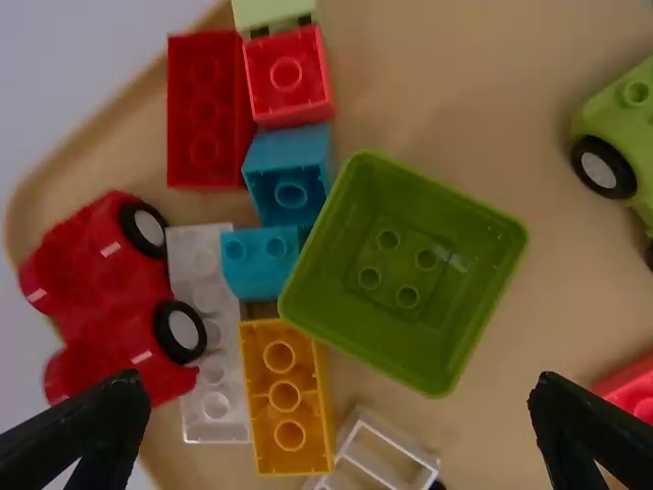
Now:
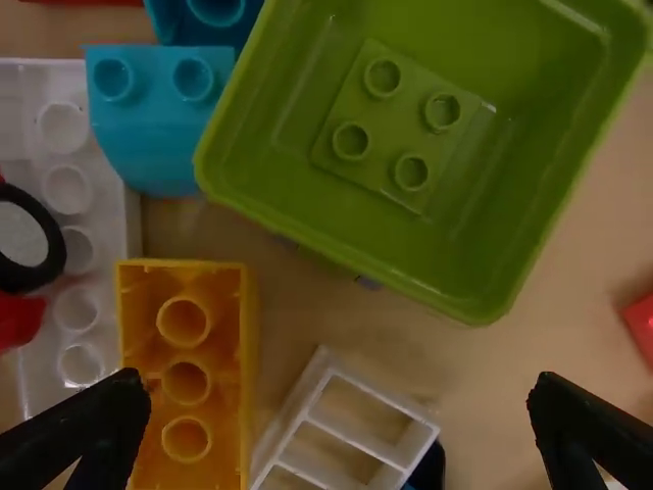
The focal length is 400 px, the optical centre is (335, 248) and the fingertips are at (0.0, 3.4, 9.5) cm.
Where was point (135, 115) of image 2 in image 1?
[245, 268]
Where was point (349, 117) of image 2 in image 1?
[367, 263]
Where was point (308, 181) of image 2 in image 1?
[343, 302]
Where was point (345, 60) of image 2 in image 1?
[364, 230]
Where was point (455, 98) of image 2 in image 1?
[433, 252]
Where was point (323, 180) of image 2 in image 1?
[352, 298]
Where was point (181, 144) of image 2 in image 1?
[270, 279]
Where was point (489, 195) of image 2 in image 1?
[459, 312]
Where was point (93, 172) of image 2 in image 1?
[221, 286]
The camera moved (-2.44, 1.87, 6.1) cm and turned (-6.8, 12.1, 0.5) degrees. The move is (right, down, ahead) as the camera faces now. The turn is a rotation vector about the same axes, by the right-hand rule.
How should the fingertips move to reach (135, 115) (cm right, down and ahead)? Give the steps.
Match in image 1: (245, 268)
Lens distortion: small
Corrected for the turn = (245, 268) rotated by (6.8, -12.1, -0.5) degrees = (150, 221)
Disparity in y = 221 - 115 = 106 px
Pixels from centre = 221 - 248 = -27 px
Depth = (focal length × move down - pixels from centre × move ahead) / disparity = (400 × 1.87 - (-27) × 6.1) / 106 = (748 - (-164.7)) / 106 = 912.7 / 106 = 8.6 cm
Right of the camera = (x - centre x) × depth / focal length = (135 - 335) × 8.6 / 400 = -4.3 cm
Down from the camera = (y - centre y) × depth / focal length = (115 - 248) × 8.6 / 400 = -2.9 cm
From the fingertips = (right, down, depth) - fingertips = (-4.3, -2.9, 8.6) - (0.0, 3.4, 9.5) = (-4.3, -6.3, -0.9) cm
If I closed now, would that point be between the fingertips? no
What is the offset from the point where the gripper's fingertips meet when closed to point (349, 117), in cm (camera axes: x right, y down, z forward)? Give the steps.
Match in image 1: (367, 263)
Lens distortion: small
Corrected for the turn = (367, 263) rotated by (6.8, -12.1, -0.5) degrees = (282, 215)
Disparity in y = 215 - 117 = 98 px
Pixels from centre = 215 - 248 = -33 px
Depth = (focal length × move down - pixels from centre × move ahead) / disparity = (400 × 1.87 - (-33) × 6.1) / 98 = (748 - (-201.3)) / 98 = 949.3 / 98 = 9.7 cm
Right of the camera = (x - centre x) × depth / focal length = (349 - 335) × 9.7 / 400 = 0.3 cm
Down from the camera = (y - centre y) × depth / focal length = (117 - 248) × 9.7 / 400 = -3.2 cm
From the fingertips = (right, down, depth) - fingertips = (0.3, -3.2, 9.7) - (0.0, 3.4, 9.5) = (0.3, -6.6, 0.2) cm
If I closed now, would that point be between the fingertips? no
